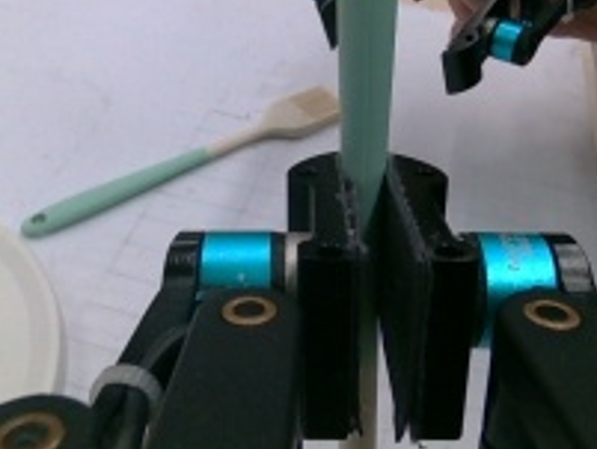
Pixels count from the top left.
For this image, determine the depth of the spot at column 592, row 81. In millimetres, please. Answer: 465 mm
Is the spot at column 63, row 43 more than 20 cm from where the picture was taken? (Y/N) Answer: Y
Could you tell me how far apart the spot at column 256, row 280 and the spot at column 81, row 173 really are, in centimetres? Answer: 29.9 cm
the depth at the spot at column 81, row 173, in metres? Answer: 0.356 m
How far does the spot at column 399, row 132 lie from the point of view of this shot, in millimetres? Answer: 403 mm
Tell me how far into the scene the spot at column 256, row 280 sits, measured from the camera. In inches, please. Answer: 3.2 in
